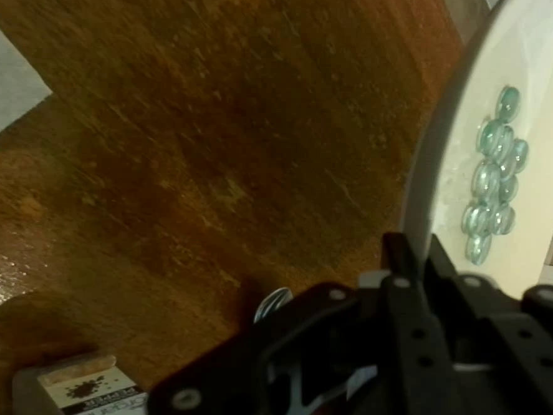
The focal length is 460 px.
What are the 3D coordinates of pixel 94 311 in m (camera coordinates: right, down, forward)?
(-0.090, 0.052, 0.239)

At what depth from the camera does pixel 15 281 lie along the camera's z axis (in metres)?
0.22

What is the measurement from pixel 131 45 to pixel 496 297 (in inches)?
8.08

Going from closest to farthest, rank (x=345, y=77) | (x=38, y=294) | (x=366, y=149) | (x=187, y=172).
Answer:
(x=38, y=294)
(x=187, y=172)
(x=345, y=77)
(x=366, y=149)

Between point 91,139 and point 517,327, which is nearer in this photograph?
point 517,327

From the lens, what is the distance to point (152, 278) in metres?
0.26

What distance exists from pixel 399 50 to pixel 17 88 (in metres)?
0.28

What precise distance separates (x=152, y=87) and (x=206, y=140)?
0.134ft

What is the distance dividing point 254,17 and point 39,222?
16.5 cm

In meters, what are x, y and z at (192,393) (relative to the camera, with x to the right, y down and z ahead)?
(-0.016, 0.035, 0.087)

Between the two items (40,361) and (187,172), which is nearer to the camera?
(40,361)

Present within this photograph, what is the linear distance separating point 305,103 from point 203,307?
0.15 meters

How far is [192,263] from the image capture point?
272mm

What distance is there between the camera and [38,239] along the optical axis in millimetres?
220

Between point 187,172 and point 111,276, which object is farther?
point 187,172

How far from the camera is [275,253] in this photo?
313mm

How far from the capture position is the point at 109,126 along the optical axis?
23.4 cm

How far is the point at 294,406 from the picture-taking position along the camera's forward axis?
0.10 m

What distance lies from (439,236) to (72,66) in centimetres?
17.9

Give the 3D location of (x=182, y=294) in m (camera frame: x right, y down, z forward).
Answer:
(-0.053, 0.050, 0.270)

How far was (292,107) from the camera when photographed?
0.31 m

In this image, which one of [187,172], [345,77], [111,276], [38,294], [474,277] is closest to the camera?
[474,277]

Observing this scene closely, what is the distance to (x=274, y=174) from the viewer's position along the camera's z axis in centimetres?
30.4
